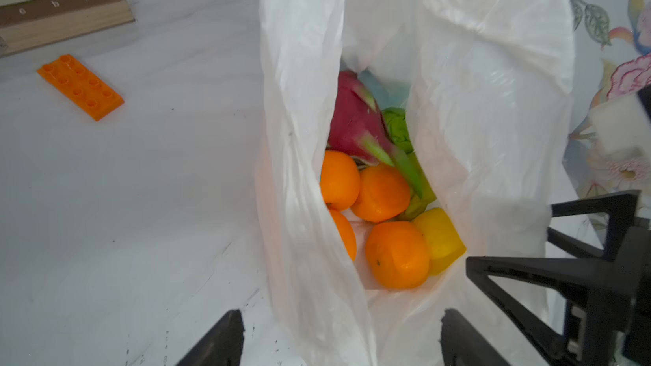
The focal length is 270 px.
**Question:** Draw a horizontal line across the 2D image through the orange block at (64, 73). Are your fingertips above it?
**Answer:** no

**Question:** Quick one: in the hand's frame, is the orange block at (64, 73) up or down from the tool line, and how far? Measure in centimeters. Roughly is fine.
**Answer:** up 6

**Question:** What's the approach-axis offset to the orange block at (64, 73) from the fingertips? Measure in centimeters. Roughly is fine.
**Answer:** 22

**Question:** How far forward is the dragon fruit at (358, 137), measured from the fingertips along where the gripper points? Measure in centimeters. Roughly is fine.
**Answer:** 22

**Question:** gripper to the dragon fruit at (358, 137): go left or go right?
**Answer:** right

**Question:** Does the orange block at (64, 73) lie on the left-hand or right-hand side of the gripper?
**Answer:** left

